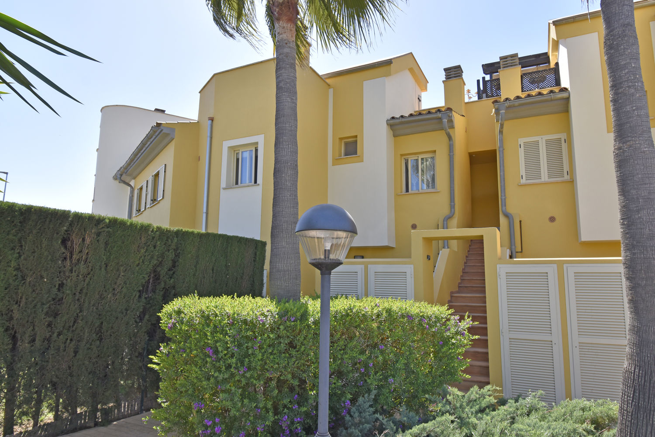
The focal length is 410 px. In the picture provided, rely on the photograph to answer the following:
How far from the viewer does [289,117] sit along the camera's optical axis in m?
6.42

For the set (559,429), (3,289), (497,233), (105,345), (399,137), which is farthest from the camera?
(399,137)

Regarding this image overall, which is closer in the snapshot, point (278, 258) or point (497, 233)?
point (278, 258)

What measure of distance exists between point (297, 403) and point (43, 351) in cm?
328

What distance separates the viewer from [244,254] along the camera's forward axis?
8.73 metres

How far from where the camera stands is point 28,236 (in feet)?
16.5

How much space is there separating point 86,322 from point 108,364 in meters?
0.75

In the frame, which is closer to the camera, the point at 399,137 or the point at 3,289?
the point at 3,289

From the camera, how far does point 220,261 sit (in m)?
8.02

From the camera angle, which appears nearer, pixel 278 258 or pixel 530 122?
pixel 278 258

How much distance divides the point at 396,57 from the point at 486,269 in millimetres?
8071

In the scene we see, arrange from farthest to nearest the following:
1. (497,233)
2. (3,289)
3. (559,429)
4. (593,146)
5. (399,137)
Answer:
(399,137), (593,146), (497,233), (3,289), (559,429)

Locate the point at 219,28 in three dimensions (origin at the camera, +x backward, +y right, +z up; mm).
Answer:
(-7598, -1997, 3519)

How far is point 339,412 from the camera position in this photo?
4.93 m

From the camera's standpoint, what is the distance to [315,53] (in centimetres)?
780

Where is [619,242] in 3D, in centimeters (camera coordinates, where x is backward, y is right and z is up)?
(-988, 704, -57)

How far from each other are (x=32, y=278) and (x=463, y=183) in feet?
36.2

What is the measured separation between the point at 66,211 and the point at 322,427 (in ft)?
14.4

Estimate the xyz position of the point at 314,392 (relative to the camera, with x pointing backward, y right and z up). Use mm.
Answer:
(-4785, -156, -2033)

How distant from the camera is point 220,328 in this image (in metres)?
4.54

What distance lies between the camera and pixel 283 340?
462cm

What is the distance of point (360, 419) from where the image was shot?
4.58m

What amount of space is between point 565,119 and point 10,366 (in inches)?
503
